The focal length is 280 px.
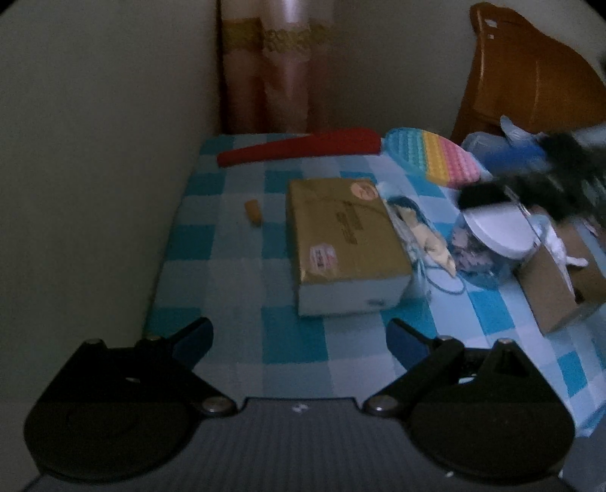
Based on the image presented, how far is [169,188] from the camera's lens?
0.988 feet

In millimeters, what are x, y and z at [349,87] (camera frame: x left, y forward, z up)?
(-192, 982, 664)

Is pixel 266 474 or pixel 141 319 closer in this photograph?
pixel 266 474

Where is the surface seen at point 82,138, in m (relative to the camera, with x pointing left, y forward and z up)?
(0.140, 0.130, 0.074)

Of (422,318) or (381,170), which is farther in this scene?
(381,170)

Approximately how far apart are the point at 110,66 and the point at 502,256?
39.0 centimetres

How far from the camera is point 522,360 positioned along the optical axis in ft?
0.218

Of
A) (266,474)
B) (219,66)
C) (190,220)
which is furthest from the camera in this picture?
(219,66)

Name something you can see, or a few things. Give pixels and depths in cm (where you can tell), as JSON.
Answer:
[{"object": "wooden chair", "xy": [530, 72]}, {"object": "clear bag", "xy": [420, 235]}, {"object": "cardboard box", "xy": [560, 287]}, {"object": "gold tissue pack", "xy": [342, 242], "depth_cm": 22.7}, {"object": "blue checked cloth", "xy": [235, 302], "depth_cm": 25.2}, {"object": "rainbow pop-it mat", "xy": [432, 157], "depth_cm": 44.8}]

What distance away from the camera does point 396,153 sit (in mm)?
441

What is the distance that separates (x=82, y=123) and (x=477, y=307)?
382 millimetres

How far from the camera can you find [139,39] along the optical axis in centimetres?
16.8

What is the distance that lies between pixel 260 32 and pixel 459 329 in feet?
1.924

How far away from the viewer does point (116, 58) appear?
0.471 feet

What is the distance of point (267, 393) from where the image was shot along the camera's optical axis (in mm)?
200

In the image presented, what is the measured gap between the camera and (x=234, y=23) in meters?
0.405

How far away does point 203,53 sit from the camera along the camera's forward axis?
1.213 ft

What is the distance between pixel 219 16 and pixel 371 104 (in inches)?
31.08
